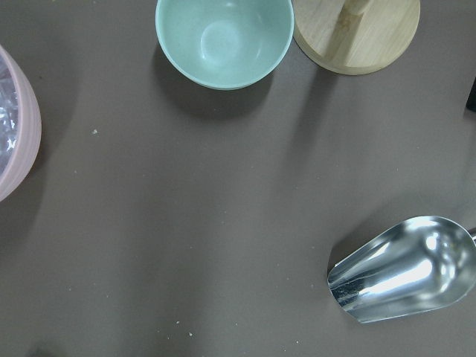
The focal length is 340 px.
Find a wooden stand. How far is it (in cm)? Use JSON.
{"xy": [357, 38], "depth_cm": 38.2}
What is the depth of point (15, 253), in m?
0.374
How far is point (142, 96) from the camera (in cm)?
38.3
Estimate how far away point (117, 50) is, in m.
0.385
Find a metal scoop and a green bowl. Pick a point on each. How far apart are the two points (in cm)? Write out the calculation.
Metal scoop: pixel (405, 270), depth ≈ 36.5 cm
Green bowl: pixel (224, 38), depth ≈ 37.9 cm
Difference in the image plane ≈ 31.7 cm
Depth difference = 37.9 - 36.5 = 1.4 cm
Total distance = √(difference in the image plane² + depth difference²) = √(31.7² + 1.4²) = 31.7 cm
